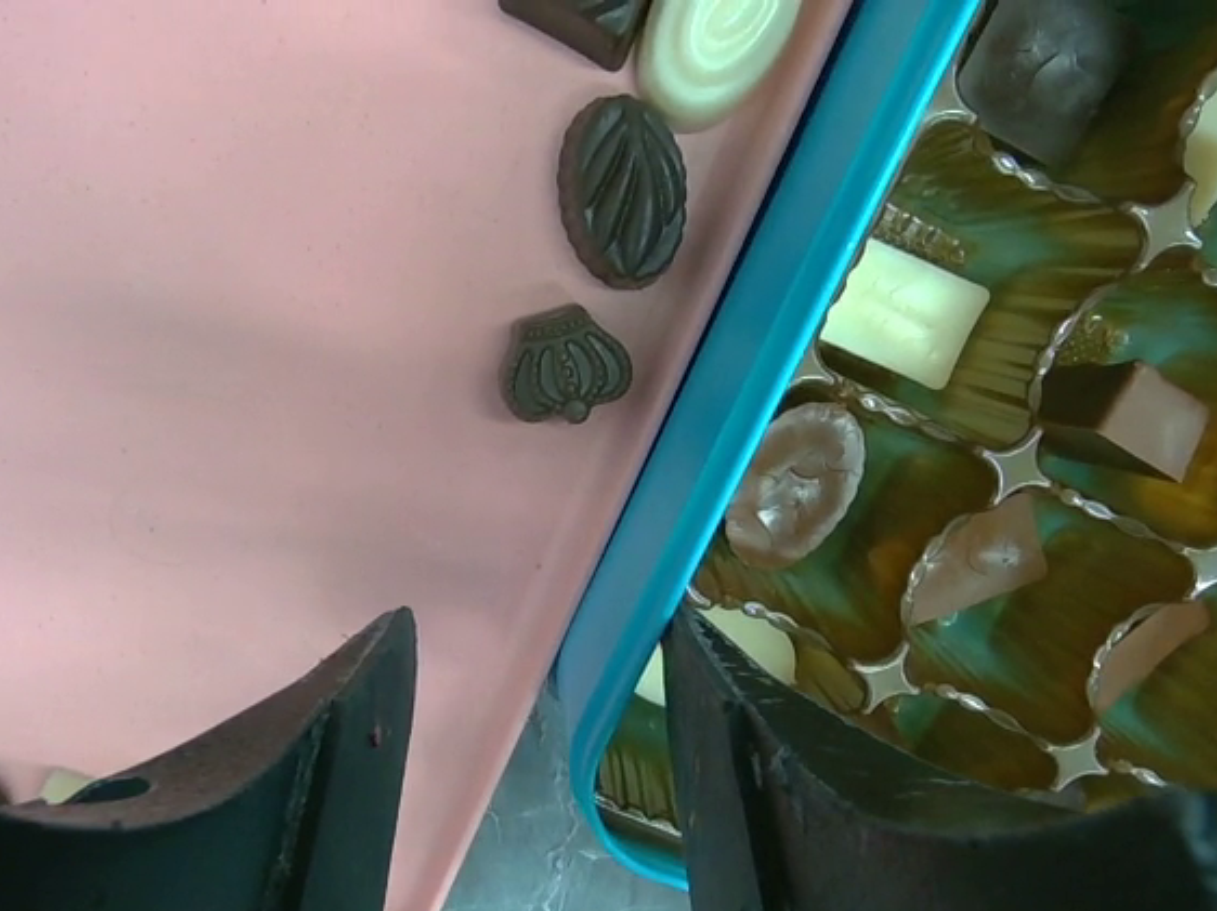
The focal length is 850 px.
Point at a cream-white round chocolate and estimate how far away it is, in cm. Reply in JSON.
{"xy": [704, 48], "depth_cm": 15.3}
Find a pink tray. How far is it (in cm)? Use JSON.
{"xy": [191, 260], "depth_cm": 16.9}
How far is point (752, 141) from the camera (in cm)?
16.3
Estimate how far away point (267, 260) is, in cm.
16.9
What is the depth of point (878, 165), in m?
0.12
